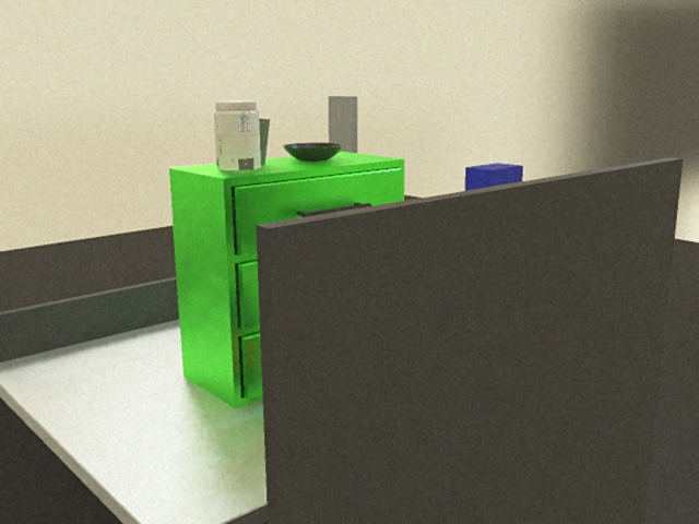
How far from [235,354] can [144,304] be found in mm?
517

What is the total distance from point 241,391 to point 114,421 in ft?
0.728

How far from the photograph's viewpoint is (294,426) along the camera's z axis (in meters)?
0.657

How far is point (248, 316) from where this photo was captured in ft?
4.138

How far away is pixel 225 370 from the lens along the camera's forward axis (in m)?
1.296

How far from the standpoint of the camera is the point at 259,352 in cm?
129.1

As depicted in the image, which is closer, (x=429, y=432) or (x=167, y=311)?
(x=429, y=432)

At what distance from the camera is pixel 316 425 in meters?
0.675

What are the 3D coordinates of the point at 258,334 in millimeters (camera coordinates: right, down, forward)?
(-160, 128, 1286)

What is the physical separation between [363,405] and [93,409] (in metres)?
0.755

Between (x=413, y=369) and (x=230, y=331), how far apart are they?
22.58 inches

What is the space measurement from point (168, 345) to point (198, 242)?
394 millimetres

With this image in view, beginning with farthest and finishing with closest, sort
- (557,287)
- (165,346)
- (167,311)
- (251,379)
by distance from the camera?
(167,311) → (165,346) → (251,379) → (557,287)

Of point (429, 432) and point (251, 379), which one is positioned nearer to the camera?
point (429, 432)

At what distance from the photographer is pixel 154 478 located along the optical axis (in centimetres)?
107.0

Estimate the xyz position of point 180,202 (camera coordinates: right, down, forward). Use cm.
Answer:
(-30.5, -10.8, 132.1)

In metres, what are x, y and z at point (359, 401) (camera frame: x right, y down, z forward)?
(0.010, 0.135, 0.707)

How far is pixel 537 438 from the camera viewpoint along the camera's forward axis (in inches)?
36.98

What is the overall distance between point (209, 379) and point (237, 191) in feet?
1.219

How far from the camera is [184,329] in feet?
4.586

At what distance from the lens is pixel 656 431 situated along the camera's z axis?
2.548 meters

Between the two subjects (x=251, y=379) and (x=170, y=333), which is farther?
(x=170, y=333)

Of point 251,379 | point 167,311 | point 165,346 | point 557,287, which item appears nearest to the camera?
point 557,287
